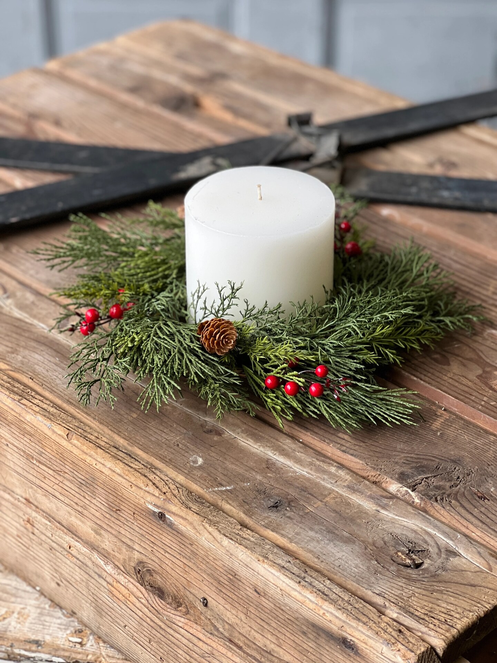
Operator: i need the depth for the pine cone
Use centimetres. Use a full sentence.
Robot: The pine cone has a depth from the camera of 75 cm.
Operator: how wide the white pillar candle is, in centimetres? Use a full sentence.
Robot: For the white pillar candle, the width is 10 cm.
Operator: How much is the width of the pine cone, in centimetres? Use a full sentence.
Robot: Side to side, the width of the pine cone is about 3 cm.
